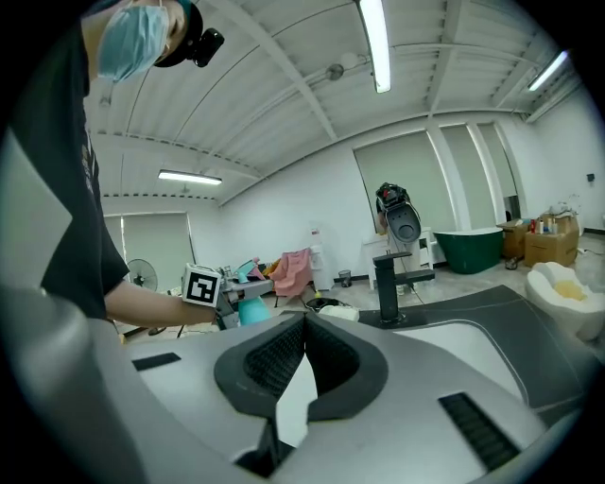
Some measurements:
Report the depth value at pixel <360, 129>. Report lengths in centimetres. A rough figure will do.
206

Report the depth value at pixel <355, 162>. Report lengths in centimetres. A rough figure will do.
243

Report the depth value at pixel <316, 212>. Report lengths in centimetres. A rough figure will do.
288

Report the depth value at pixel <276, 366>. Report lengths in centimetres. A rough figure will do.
8

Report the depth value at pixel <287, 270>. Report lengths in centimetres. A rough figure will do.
263

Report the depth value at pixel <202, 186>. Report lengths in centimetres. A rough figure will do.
298

